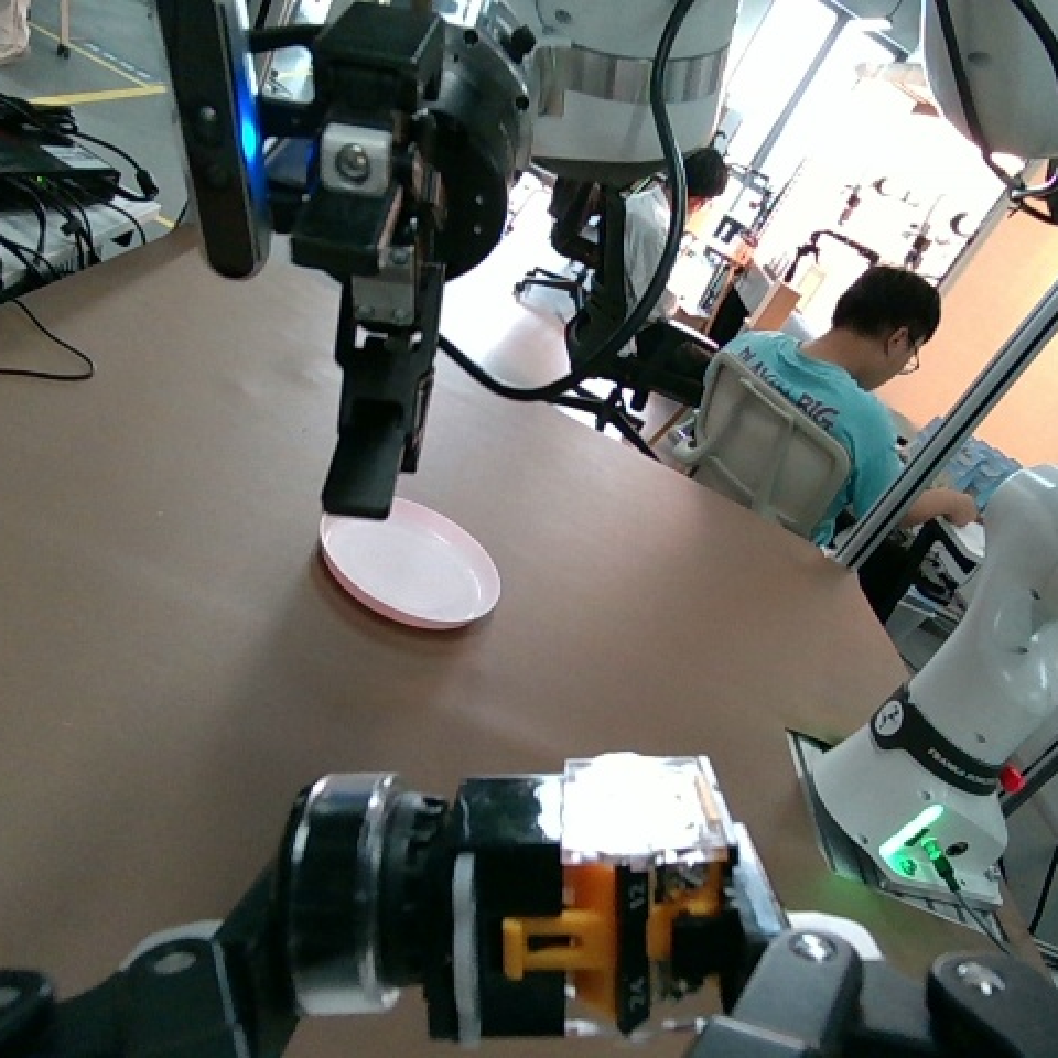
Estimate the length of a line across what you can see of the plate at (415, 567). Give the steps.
True size ≈ 18.6 cm
Edge pixels: (322, 520), (491, 605)
Size in pixels = √((491 − 322)² + (605 − 520)²) = 189 px
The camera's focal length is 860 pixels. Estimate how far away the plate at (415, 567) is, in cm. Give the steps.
Depth = focal length × true size / size in pixels = 860 × 18.6 / 189 = 84.6 cm
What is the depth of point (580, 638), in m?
0.93
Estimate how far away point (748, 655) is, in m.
1.09
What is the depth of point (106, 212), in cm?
115.3
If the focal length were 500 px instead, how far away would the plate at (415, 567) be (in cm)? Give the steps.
Depth = focal length × true size / size in pixels = 500 × 18.6 / 189 = 49.2 cm
